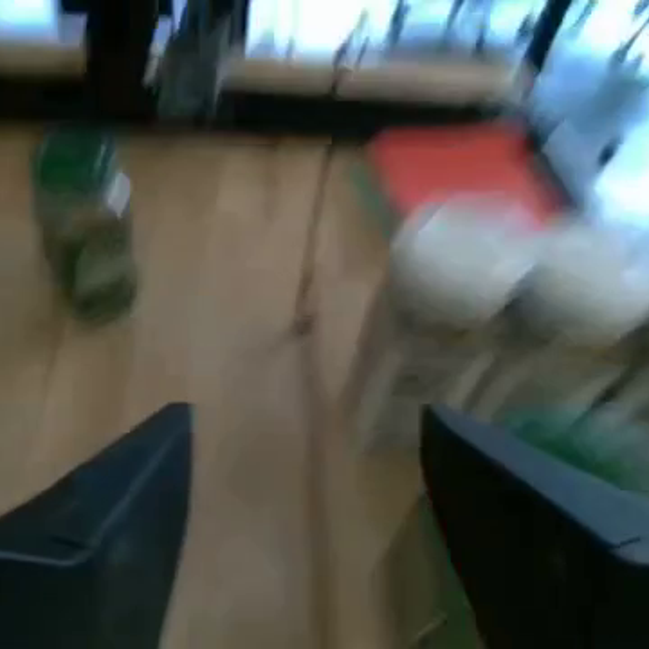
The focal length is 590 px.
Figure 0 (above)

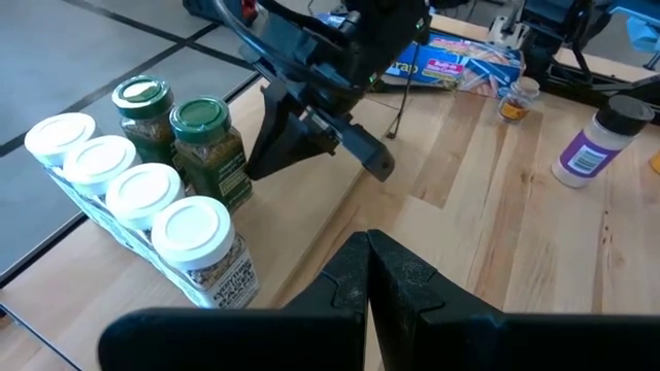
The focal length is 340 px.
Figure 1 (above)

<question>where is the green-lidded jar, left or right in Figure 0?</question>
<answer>left</answer>
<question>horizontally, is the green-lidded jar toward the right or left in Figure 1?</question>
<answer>left</answer>
